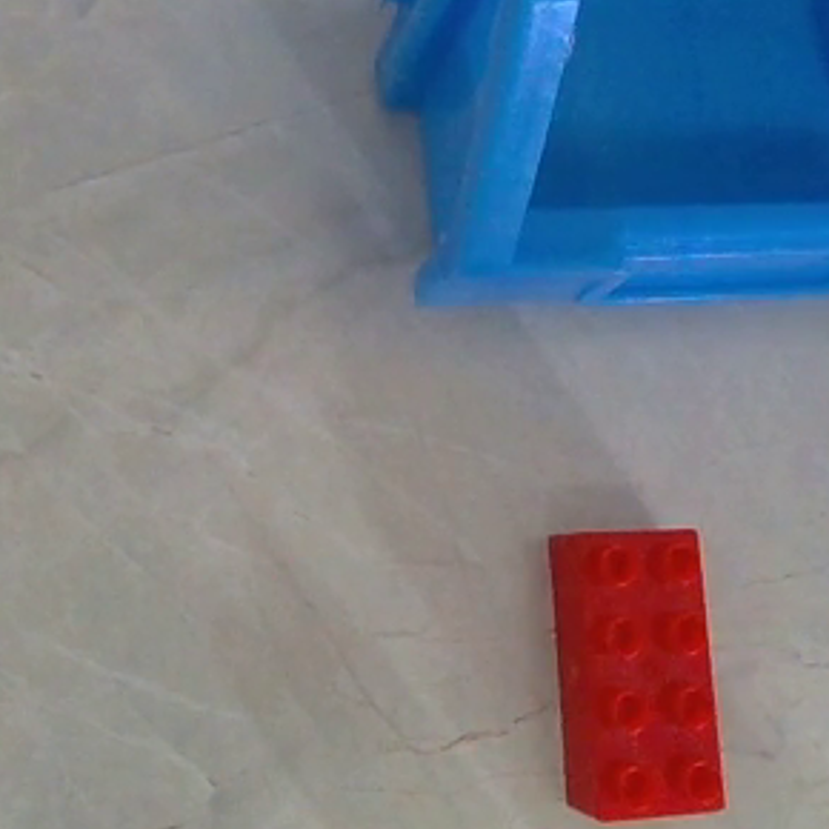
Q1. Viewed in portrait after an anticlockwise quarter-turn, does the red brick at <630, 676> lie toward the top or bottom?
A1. top

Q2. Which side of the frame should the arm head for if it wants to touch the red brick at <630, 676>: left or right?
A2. right

